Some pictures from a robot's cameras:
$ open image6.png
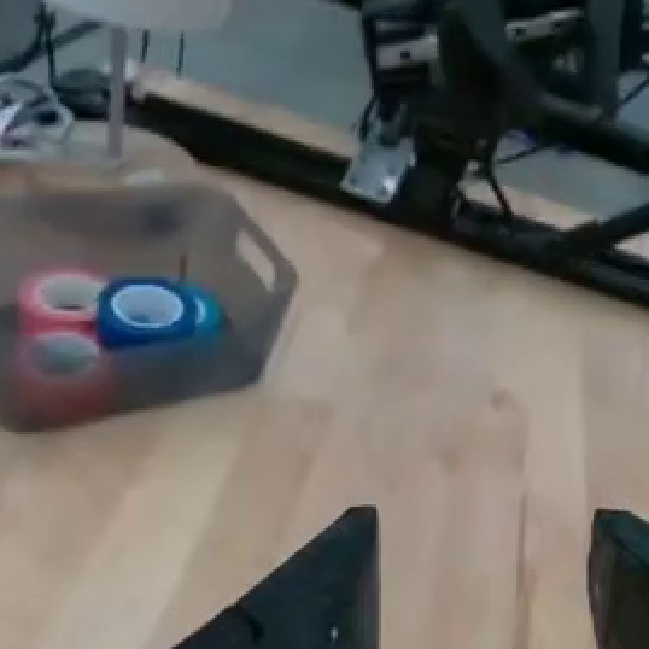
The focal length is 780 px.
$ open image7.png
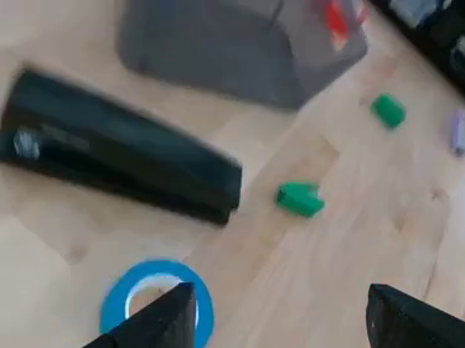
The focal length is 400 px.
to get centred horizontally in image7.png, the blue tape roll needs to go right.
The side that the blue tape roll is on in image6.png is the left.
